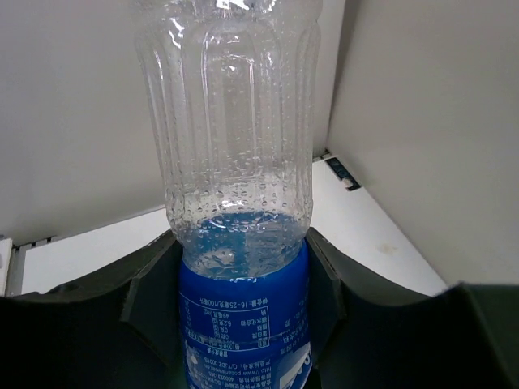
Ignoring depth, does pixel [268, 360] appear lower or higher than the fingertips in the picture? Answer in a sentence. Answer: Pixel [268, 360] is lower in the picture.
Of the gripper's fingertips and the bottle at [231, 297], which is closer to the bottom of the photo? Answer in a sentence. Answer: The bottle at [231, 297] is nearer the bottom of the photo than the gripper's fingertips.
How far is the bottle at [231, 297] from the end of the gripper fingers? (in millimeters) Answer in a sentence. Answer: The gap between the jaw tips and the bottle at [231, 297] is about 50 millimeters.
